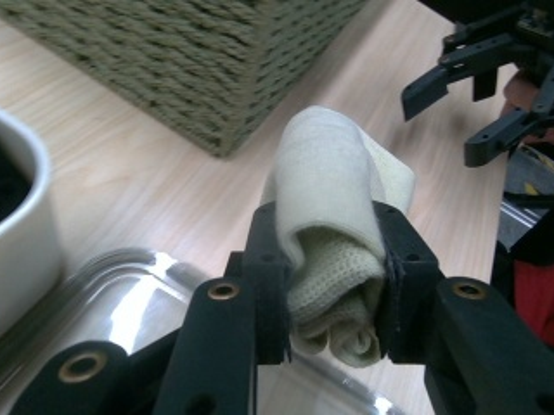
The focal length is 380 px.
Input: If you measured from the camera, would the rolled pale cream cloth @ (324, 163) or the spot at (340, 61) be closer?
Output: The rolled pale cream cloth @ (324, 163).
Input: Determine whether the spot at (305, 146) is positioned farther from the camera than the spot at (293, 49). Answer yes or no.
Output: No.
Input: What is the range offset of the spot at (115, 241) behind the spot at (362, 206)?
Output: 0.11 metres.
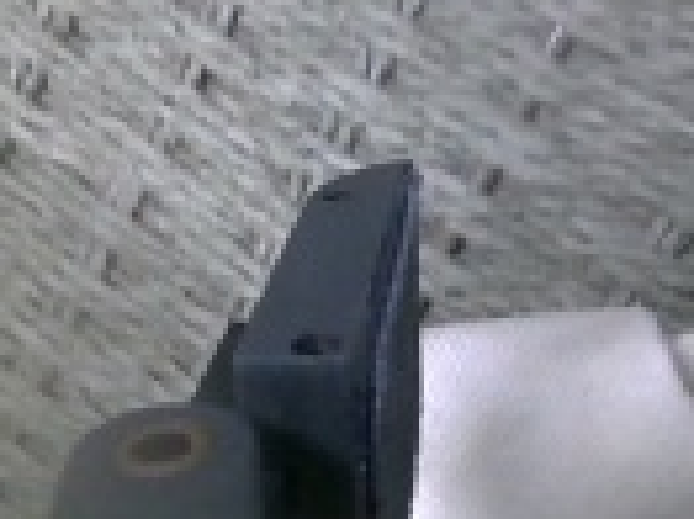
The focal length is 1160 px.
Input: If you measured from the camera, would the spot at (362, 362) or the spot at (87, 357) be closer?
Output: The spot at (362, 362).
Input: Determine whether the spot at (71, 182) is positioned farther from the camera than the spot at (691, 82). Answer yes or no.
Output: Yes.
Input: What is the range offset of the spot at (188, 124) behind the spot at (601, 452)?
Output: 0.05 metres.
